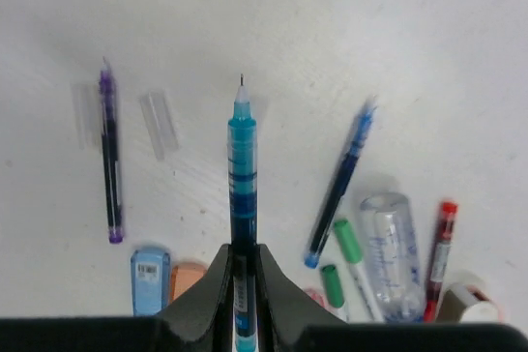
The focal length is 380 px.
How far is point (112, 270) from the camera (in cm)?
28.0
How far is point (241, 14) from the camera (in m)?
0.228
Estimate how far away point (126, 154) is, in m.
0.254
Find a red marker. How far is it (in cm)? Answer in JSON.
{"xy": [441, 241], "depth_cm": 26.7}
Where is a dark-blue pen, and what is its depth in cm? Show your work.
Location: (339, 197)
Opposite edges: (308, 267), (370, 99)
Span in the image = √((370 - 308)² + (267 - 99)²) = 179 px
Actual span ≈ 12.3 cm
Distance from the camera = focal length × actual span / span in the image = 380 × 12.3 / 179 = 26.1 cm
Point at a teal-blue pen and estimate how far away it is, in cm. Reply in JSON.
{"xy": [242, 166], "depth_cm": 12.4}
